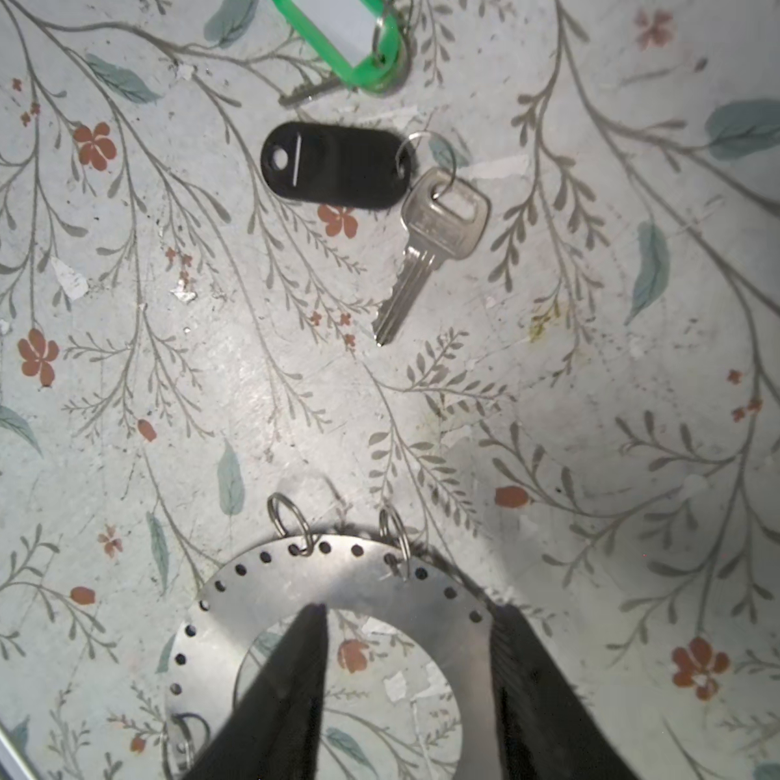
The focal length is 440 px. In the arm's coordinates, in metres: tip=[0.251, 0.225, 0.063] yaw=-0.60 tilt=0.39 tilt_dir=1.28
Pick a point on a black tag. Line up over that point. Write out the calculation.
Black tag: pixel (323, 164)
Spot straight below the gripper: (426, 522)
Error right in the picture ≈ -0.032 m
Error up in the picture ≈ 0.109 m
Picture right, in the arm's axes = (cos(yaw), sin(yaw)) = (cos(-0.60), sin(-0.60)) = (0.825, -0.565)
Picture up, in the arm's axes = (-sin(yaw), cos(yaw)) = (0.565, 0.825)
Move = error right × picture right + error up × picture up = -0.032 × (0.825, -0.565) + 0.109 × (0.565, 0.825) = (0.035, 0.108) m
New position = tip + move = (0.251, 0.225) + (0.035, 0.108) = (0.286, 0.333) m
Length of the move = √(0.035² + 0.108²) = 0.114 m
Lined up before the move (within 0.02 m)? 0.114 ≥ 0.02, so no
